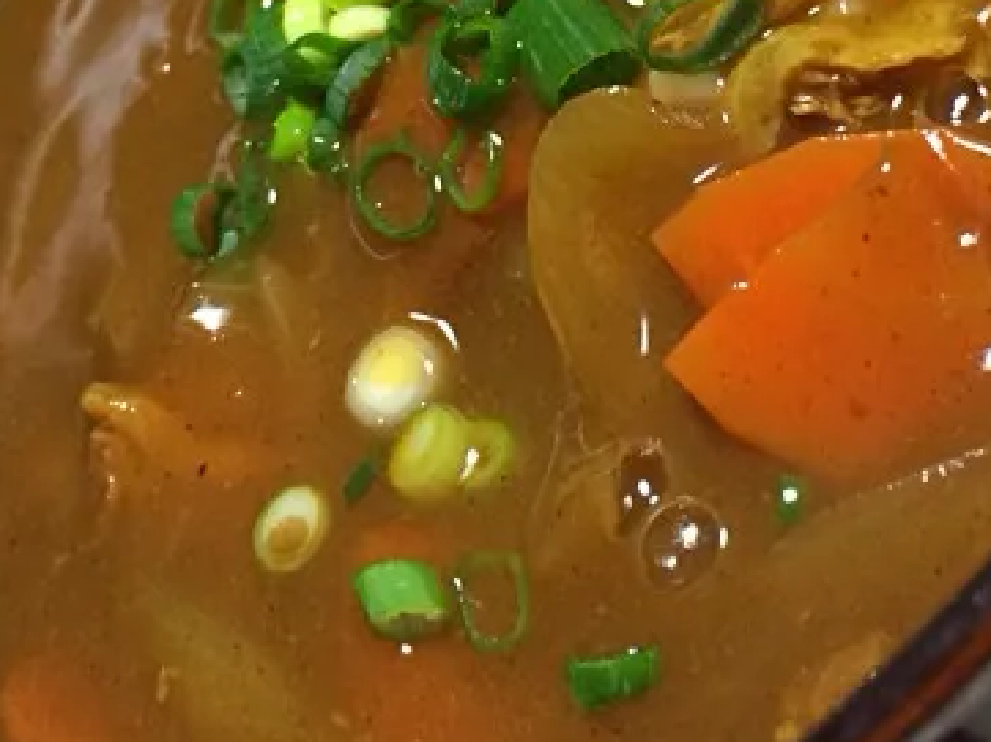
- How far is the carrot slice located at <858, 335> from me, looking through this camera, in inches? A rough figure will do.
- 10 in or so.
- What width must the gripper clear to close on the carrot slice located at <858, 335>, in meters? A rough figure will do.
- It's about 0.02 m across.
